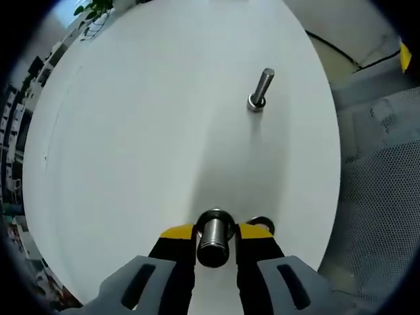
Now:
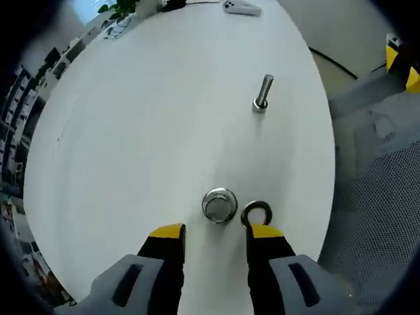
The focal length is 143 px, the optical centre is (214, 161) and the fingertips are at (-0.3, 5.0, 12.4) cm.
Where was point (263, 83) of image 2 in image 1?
[261, 79]
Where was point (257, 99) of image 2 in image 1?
[253, 96]
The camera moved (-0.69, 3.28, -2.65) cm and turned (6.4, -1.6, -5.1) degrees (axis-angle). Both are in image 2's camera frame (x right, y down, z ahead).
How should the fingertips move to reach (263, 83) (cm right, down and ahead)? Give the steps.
In image 1: (261, 79)
Lens distortion: too large to triangulate
Depth by eye: about 13.2 cm
Right of the camera: about 5.3 cm
Down from the camera: about -8.4 cm
Offset = (right, down, depth) - fingertips = (5.3, -8.4, 13.2) - (-0.3, 5.0, 12.4) = (5.6, -13.4, 0.8) cm
Between the fingers? no
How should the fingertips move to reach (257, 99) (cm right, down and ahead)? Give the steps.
In image 1: (253, 96)
Lens distortion: too large to triangulate
Depth by eye: about 16.4 cm
Right of the camera: about 5.5 cm
Down from the camera: about -7.8 cm
Offset = (right, down, depth) - fingertips = (5.5, -7.8, 16.4) - (-0.3, 5.0, 12.4) = (5.8, -12.8, 4.0) cm
Between the fingers? no
